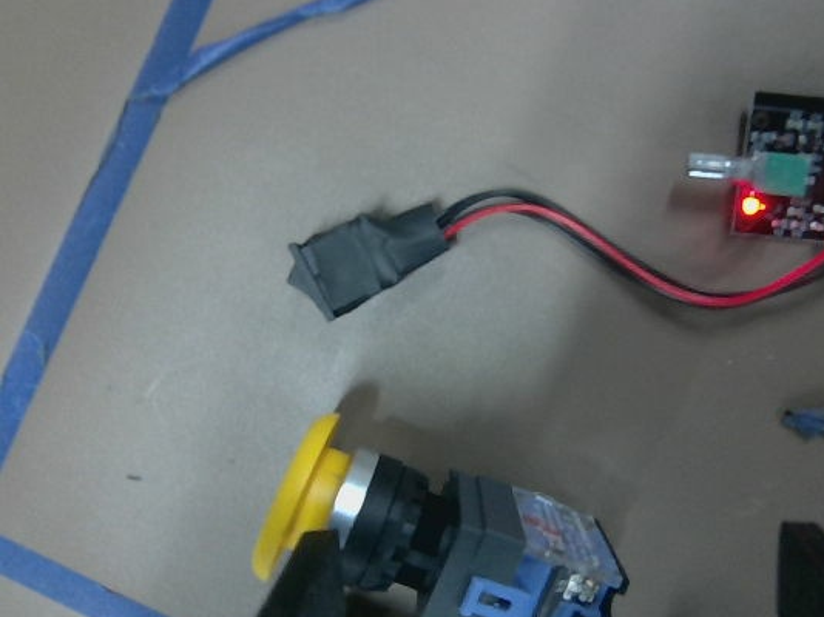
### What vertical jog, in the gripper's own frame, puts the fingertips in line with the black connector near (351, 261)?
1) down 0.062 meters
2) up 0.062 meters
2

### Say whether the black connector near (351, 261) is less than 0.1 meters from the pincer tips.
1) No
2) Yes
2

